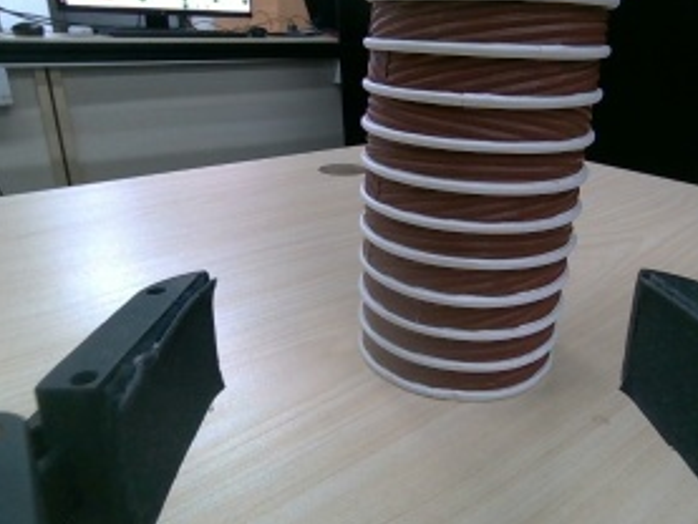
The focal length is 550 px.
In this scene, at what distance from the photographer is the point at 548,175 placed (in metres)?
0.183

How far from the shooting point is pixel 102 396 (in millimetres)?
67

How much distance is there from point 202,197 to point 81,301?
18.6 cm

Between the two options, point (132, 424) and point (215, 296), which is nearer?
point (132, 424)

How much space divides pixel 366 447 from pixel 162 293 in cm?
12.0

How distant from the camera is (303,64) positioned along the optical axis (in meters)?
1.751

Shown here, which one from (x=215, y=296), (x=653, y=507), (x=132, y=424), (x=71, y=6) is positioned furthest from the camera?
(x=71, y=6)

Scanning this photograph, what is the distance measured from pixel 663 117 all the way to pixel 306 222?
55.3cm

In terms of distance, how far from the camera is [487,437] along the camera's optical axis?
0.195 metres

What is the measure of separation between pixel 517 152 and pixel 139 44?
4.903ft

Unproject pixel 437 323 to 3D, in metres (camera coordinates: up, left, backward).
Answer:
(-0.023, -0.033, -0.203)

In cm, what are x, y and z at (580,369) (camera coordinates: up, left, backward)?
(-4.7, -10.1, -23.3)

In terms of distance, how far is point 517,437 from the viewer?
0.639 feet

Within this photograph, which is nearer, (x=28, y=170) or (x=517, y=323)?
(x=517, y=323)

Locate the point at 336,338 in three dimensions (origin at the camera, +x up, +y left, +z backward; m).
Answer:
(-0.036, 0.006, -0.256)

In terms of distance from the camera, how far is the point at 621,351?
0.246m

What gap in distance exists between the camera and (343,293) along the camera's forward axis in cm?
30.0

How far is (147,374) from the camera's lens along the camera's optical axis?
76 millimetres

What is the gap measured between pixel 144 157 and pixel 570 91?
1557 millimetres

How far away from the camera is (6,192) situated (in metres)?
1.402

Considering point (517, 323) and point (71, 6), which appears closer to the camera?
point (517, 323)

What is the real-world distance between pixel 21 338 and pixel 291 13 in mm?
1890

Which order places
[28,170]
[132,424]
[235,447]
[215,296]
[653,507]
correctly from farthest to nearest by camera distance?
[28,170], [215,296], [235,447], [653,507], [132,424]
